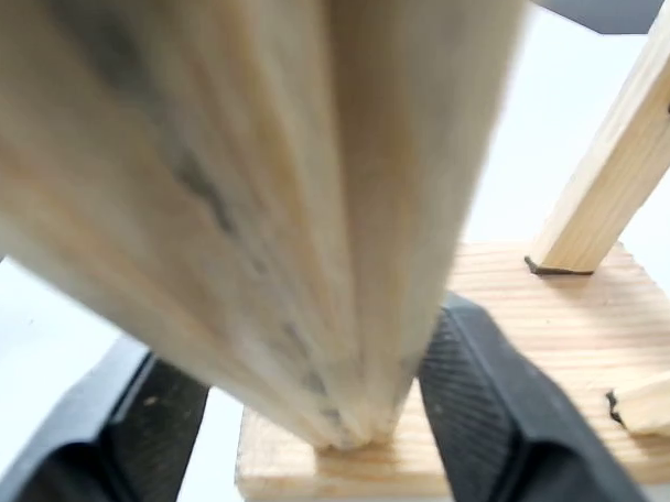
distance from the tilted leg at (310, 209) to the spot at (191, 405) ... 57 millimeters
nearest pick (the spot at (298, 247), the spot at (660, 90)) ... The spot at (298, 247)
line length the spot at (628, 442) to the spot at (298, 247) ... 169 millimeters
